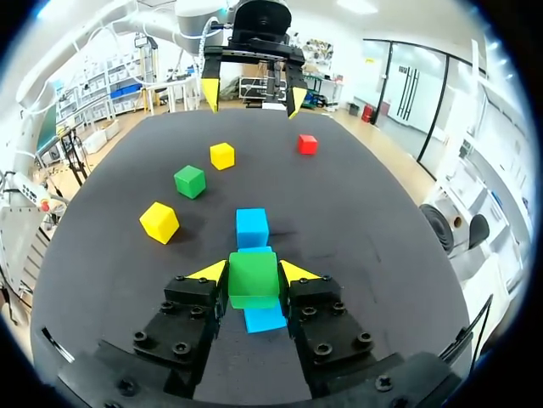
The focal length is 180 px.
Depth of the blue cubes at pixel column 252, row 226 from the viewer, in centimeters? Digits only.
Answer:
17.1
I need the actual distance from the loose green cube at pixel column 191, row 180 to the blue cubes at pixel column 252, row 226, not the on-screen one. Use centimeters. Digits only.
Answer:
10.4
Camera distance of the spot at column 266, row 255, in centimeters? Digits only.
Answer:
11.1
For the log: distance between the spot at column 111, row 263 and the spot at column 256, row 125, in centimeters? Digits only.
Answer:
42.5
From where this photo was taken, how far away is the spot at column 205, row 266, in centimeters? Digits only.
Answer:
16.5
